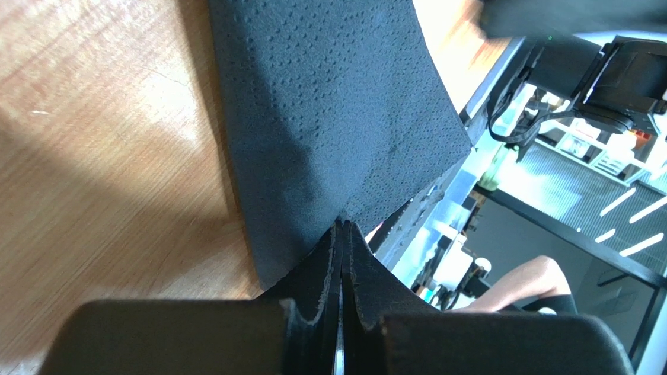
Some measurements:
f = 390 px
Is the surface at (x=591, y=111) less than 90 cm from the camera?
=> Yes.
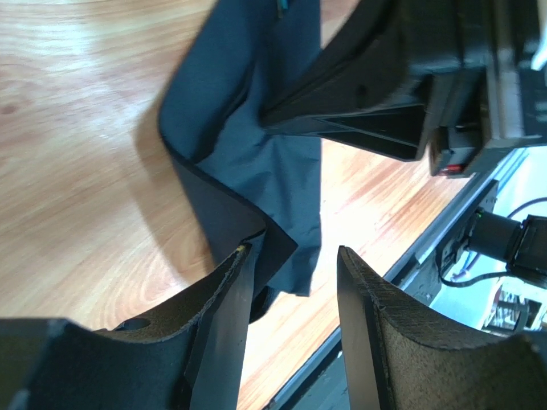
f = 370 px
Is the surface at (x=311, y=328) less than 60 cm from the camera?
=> Yes.
